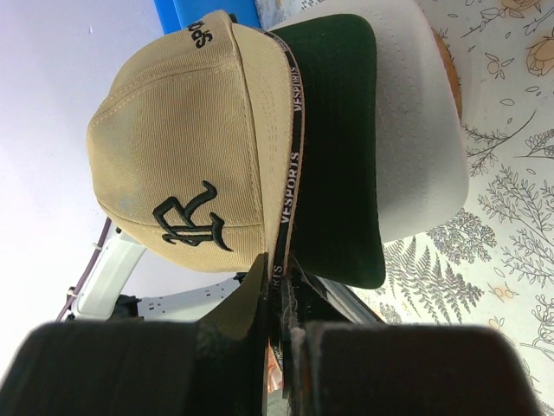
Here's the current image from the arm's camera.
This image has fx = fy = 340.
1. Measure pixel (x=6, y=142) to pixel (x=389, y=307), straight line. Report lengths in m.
0.843 m
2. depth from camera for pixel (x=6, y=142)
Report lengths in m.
0.733 m
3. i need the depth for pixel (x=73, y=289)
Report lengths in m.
0.554 m
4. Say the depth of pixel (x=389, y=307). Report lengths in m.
0.432 m
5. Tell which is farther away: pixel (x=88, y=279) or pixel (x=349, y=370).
pixel (x=88, y=279)
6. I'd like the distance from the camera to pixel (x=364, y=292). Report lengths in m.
0.490 m
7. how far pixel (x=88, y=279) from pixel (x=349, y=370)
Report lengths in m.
0.571 m
